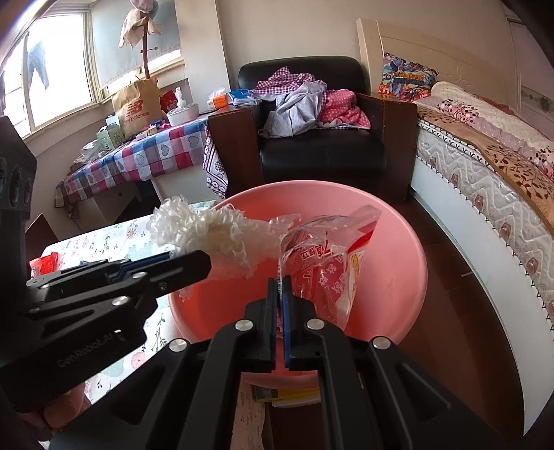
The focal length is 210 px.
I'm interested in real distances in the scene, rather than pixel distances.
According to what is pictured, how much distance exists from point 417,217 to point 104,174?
167.9 cm

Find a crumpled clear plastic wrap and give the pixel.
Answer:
(204, 232)

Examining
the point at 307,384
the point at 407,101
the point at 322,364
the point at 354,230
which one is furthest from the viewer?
the point at 407,101

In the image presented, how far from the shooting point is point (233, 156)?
0.838 metres

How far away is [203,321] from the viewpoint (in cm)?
15.6

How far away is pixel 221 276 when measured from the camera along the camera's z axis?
5.36 inches

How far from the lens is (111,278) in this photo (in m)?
0.097

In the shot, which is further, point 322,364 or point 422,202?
point 422,202

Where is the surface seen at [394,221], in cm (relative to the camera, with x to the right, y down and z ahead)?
(11.5, -0.6, 19.0)

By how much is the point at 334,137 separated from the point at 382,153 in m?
0.223

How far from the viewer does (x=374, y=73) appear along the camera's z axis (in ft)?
3.361

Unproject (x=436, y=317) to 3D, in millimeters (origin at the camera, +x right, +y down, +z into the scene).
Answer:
(537, 305, 526)

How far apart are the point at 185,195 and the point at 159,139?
0.338 meters

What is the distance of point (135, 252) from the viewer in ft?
0.846

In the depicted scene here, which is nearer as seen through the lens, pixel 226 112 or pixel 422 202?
pixel 226 112

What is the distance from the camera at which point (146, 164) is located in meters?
0.864

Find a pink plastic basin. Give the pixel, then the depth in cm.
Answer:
(391, 249), 19.5 cm

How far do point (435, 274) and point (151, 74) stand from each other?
2.109m

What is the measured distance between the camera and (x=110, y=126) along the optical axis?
930 mm
